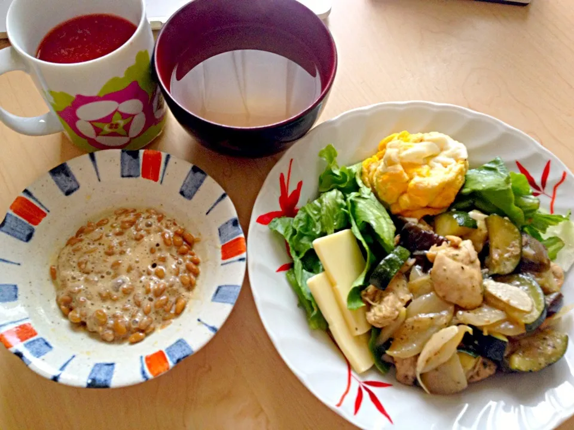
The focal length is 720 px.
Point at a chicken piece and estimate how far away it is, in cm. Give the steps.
Pixel: (458, 275)
Endpoints: (449, 246), (467, 308)
Size in pixels = sqrt((467 - 449)^2 + (308 - 246)^2) = 65 px
True size ≈ 4.3 cm
Depth = focal length * true size / size in pixels = 720 * 4.3 / 65 = 47.6 cm
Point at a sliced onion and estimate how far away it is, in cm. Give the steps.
Pixel: (439, 349)
Endpoints: (417, 378), (462, 325)
Size in pixels = sqrt((462 - 417)^2 + (378 - 325)^2) = 70 px
True size ≈ 4.6 cm
Depth = focal length * true size / size in pixels = 720 * 4.6 / 70 = 47.3 cm
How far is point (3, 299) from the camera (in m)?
0.47
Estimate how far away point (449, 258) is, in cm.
48.6
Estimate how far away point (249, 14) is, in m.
0.54
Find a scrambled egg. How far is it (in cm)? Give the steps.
Pixel: (416, 172)
Endpoints: (362, 179), (467, 166)
Size in pixels = sqrt((467 - 362)^2 + (179 - 166)^2) = 106 px
True size ≈ 7.7 cm
Depth = focal length * true size / size in pixels = 720 * 7.7 / 106 = 52.3 cm
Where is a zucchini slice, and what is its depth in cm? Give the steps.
Pixel: (537, 350)
Endpoints: (506, 365), (567, 337)
Size in pixels = sqrt((567 - 506)^2 + (365 - 337)^2) = 67 px
True size ≈ 4.5 cm
Depth = focal length * true size / size in pixels = 720 * 4.5 / 67 = 48.4 cm
